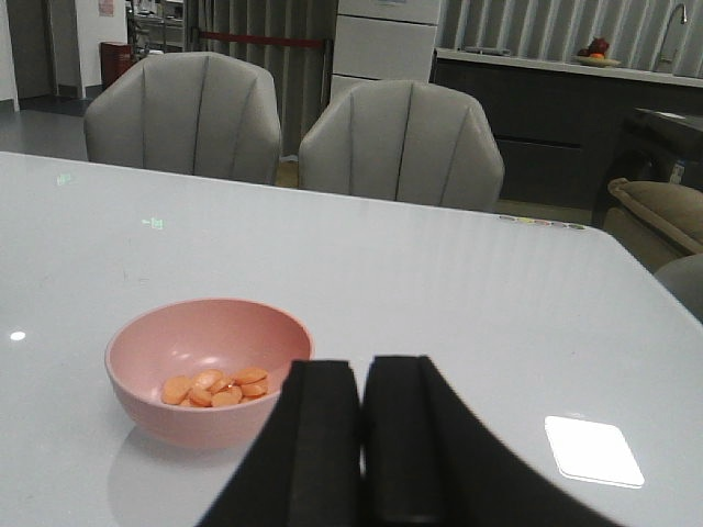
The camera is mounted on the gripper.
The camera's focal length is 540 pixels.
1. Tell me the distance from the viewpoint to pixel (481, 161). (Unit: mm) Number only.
1214
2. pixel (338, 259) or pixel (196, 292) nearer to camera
pixel (196, 292)
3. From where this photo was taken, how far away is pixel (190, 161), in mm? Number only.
1405
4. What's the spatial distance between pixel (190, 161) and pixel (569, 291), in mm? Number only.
1047
